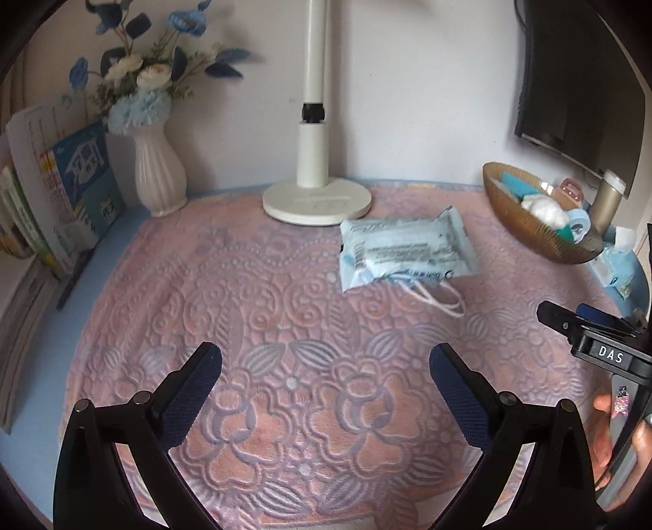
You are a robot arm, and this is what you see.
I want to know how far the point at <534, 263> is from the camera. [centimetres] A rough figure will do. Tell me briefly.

It's roughly 27 cm from the lens.

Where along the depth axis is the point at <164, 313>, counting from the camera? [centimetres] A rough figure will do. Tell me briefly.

That's 20 cm.

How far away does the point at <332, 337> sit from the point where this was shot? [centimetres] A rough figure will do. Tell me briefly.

About 20 cm.

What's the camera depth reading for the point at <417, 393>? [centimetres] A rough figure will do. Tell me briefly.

It's about 16 cm away.

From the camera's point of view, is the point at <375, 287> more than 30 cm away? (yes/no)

no

